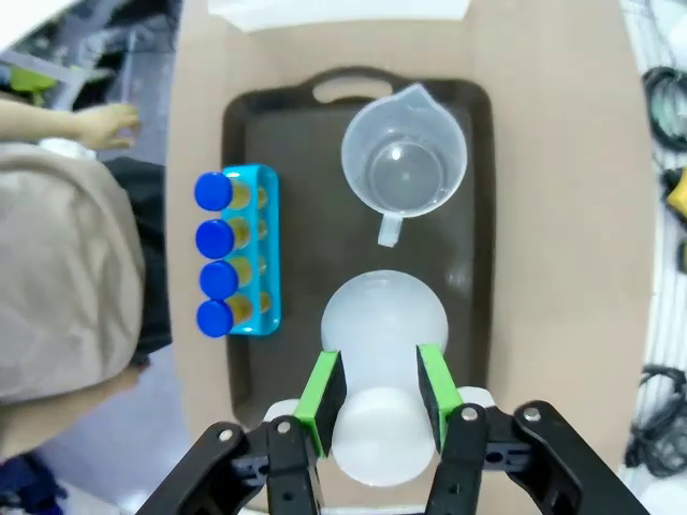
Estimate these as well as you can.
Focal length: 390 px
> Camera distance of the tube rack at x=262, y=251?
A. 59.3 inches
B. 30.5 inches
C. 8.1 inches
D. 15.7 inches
D
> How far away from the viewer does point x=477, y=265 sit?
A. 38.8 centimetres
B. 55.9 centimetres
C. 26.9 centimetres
A
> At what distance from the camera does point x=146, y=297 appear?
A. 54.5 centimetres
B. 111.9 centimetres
A
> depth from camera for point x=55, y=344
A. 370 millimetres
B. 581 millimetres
A
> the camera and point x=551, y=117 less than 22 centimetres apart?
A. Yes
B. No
B
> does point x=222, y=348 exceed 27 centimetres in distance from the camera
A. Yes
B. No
A
